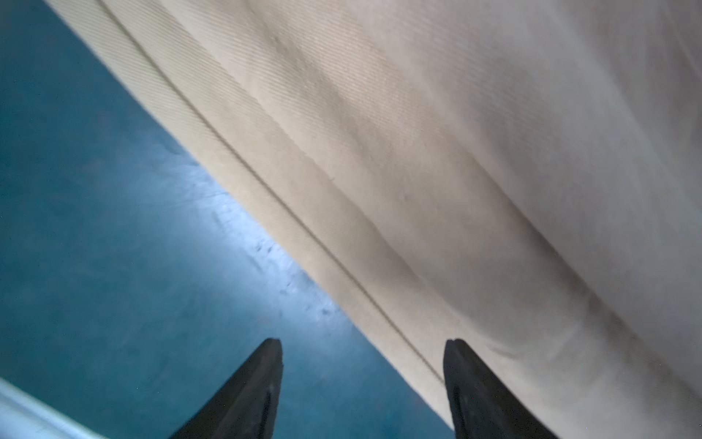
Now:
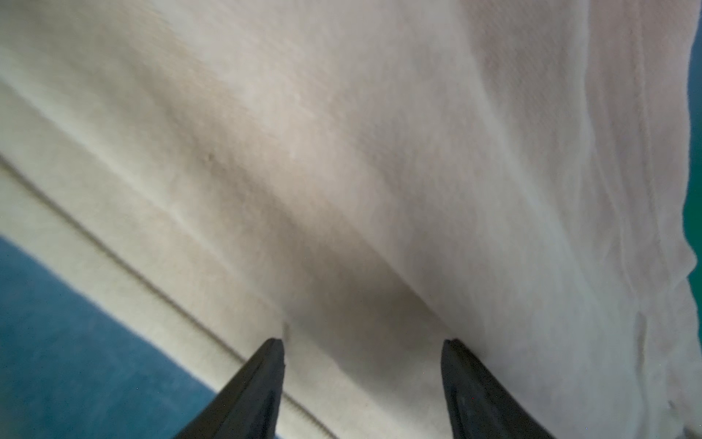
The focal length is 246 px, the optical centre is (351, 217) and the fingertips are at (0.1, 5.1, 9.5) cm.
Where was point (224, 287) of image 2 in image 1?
[289, 164]
